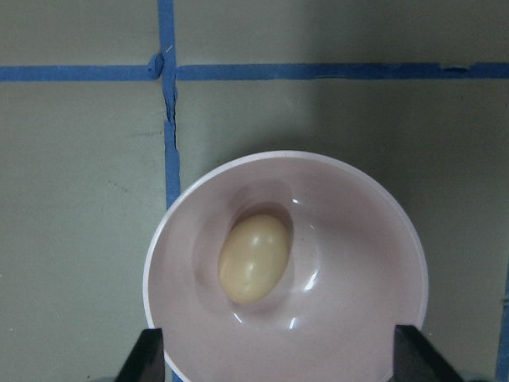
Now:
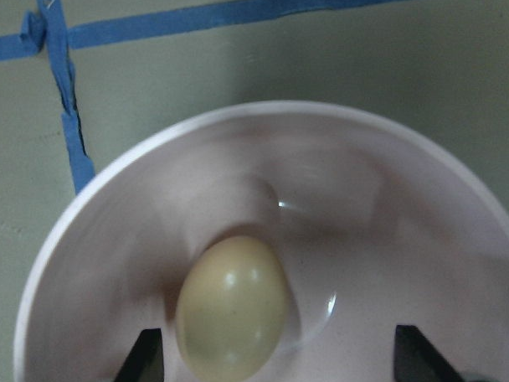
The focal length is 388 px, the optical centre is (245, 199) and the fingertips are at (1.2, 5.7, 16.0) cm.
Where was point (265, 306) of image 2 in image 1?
[274, 258]
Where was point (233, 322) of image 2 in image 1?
[253, 263]
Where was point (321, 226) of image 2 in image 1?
[318, 219]
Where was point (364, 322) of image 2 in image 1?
[335, 284]
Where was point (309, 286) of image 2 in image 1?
[304, 256]
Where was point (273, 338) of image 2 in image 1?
[275, 279]
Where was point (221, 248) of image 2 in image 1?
[254, 220]
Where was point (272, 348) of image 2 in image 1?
[273, 286]
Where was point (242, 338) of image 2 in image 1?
[256, 273]
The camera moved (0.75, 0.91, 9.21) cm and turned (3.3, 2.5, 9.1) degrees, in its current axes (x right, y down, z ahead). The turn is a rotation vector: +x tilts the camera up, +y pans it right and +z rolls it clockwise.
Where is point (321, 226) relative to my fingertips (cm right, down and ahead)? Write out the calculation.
In image 1: (318, 219)
Lens distortion: small
With the camera's turn undone = (318, 219) rotated by (-3.3, -2.5, -9.1) degrees = (305, 231)
Disparity in x = 305 - 321 = -16 px
Pixels from centre = 305 - 245 = 60 px
Depth = (focal length * move right - pixels from centre * move ahead) / disparity = (388 * 0.75 - 60 * 9.21) / (-16) = (291 - 552.6) / (-16) = -261.6 / (-16) = 16.4 cm
Right of the camera = (x - centre x) * depth / focal length = (321 - 245) * 16.4 / 388 = 3.2 cm
Down from the camera = (y - centre y) * depth / focal length = (226 - 199) * 16.4 / 388 = 1.1 cm
From the fingertips = (right, down, depth) - fingertips = (3.2, 1.1, 16.4) - (1.2, 5.7, 16.0) = (2.0, -4.6, 0.4) cm
Would closing now pinch that exact spot? no
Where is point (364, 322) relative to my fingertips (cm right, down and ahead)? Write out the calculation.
In image 1: (335, 284)
Lens distortion: small
With the camera's turn undone = (335, 284) rotated by (-3.3, -2.5, -9.1) degrees = (333, 293)
Disparity in x = 333 - 364 = -31 px
Pixels from centre = 333 - 245 = 88 px
Depth = (focal length * move right - pixels from centre * move ahead) / disparity = (388 * 0.75 - 88 * 9.21) / (-31) = (291 - 810.48) / (-31) = -519.48 / (-31) = 16.8 cm
Right of the camera = (x - centre x) * depth / focal length = (364 - 245) * 16.8 / 388 = 5.2 cm
Down from the camera = (y - centre y) * depth / focal length = (322 - 199) * 16.8 / 388 = 5.3 cm
From the fingertips = (right, down, depth) - fingertips = (5.2, 5.3, 16.8) - (1.2, 5.7, 16.0) = (4.0, -0.4, 0.8) cm
Would closing now pinch that exact spot? maybe
